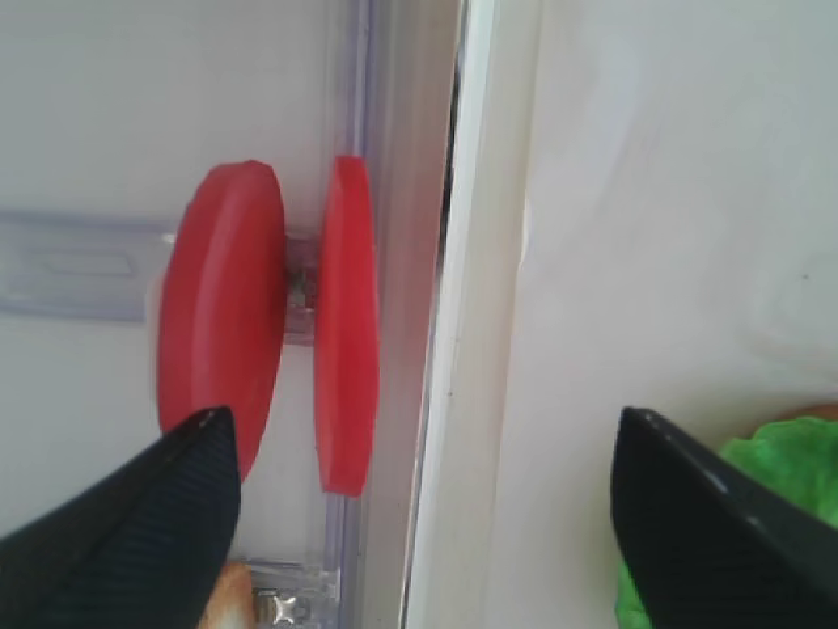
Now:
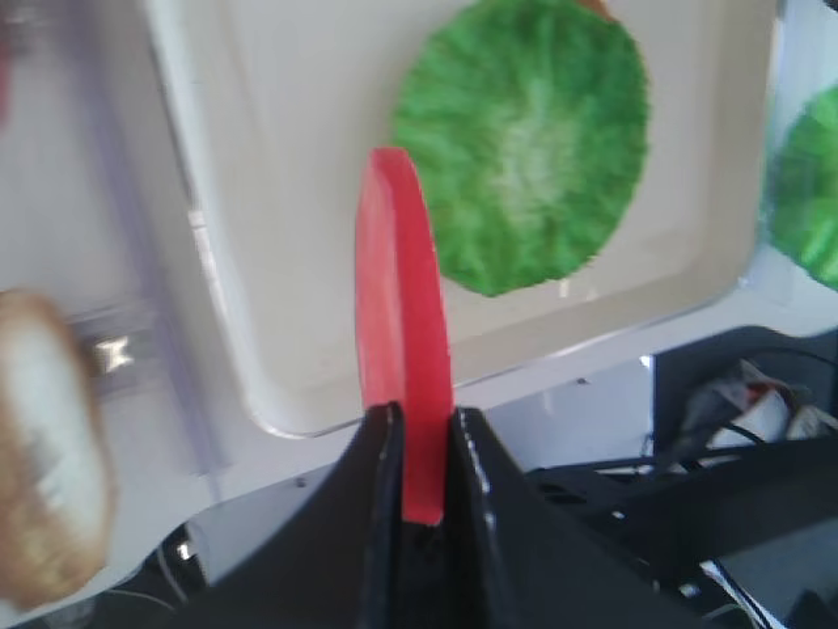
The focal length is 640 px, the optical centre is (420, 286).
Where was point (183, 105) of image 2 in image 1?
[444, 413]
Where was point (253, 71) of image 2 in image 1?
[525, 399]
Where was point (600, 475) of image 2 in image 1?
out of view
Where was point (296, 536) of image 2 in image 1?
on the gripper
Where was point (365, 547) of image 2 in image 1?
on the gripper
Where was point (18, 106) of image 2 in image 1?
[293, 372]
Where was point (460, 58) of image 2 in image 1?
[766, 474]
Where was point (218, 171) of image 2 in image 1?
[450, 477]
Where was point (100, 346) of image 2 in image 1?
[267, 594]
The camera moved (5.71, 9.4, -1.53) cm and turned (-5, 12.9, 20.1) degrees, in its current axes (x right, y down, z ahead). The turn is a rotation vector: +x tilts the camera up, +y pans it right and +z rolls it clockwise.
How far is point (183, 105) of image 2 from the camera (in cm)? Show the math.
Match in image 1: (444, 413)
Lens distortion: small
With the camera's turn undone = (444, 413) rotated by (5, -12.9, -20.1) degrees = (335, 367)
Parallax in y = 367 - 105 = 262 px
Pixels from centre = 367 - 286 = 81 px
Depth = (focal length * move down - pixels from centre * move ahead) / parallax = (640 * 9.4 - 81 * (-1.53)) / 262 = (6016 - (-123.93)) / 262 = 6139.93 / 262 = 23.4 cm
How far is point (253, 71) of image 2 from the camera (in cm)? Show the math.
Match in image 1: (525, 399)
Lens distortion: small
With the camera's turn undone = (525, 399) rotated by (5, -12.9, -20.1) degrees = (404, 325)
Parallax in y = 325 - 71 = 254 px
Pixels from centre = 325 - 286 = 39 px
Depth = (focal length * move down - pixels from centre * move ahead) / parallax = (640 * 9.4 - 39 * (-1.53)) / 254 = (6016 - (-59.67)) / 254 = 6075.67 / 254 = 23.9 cm
